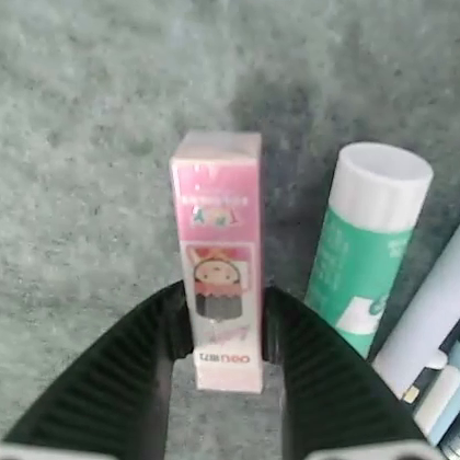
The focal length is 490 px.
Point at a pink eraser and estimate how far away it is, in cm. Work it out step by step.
Position in the image: (217, 217)
Opposite edges: (181, 262), (262, 261)
Apparent span = sqrt((262 - 181)^2 + (262 - 261)^2) = 81 px
Real span: about 1.8 cm
Depth = focal length * real span / apparent span = 490 * 1.8 / 81 = 10.9 cm
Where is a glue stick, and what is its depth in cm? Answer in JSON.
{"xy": [368, 233], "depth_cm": 10.8}
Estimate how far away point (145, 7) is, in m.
0.108
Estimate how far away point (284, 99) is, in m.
0.115
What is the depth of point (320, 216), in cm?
12.9
